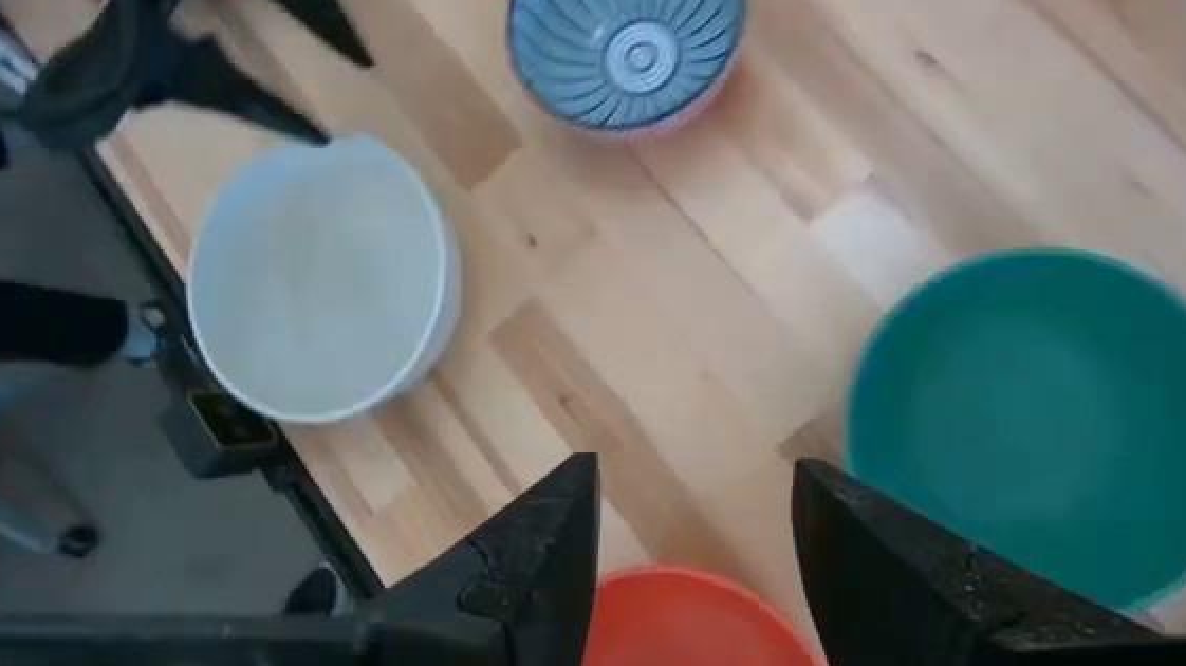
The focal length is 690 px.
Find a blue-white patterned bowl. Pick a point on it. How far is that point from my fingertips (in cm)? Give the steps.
Where the fingertips would meet: at (698, 480), depth ≈ 10.9 cm
Blue-white patterned bowl: at (620, 43), depth ≈ 37.3 cm
Forward = object depth - fingertip depth = 37.3 - 10.9 = 26.4 cm
Right of the fingertips ≈ -1.7 cm
Down from the fingertips ≈ -19.4 cm
Distance = √(forward² + right² + down²) = √(26.4² + (-1.7)² + (-19.4)²) = 32.8 cm
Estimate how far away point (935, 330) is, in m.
0.318
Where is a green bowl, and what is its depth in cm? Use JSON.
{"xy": [1049, 421], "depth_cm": 32.3}
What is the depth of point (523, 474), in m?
0.384
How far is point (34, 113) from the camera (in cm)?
26.5
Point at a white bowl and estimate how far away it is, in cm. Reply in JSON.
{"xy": [324, 252], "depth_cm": 39.5}
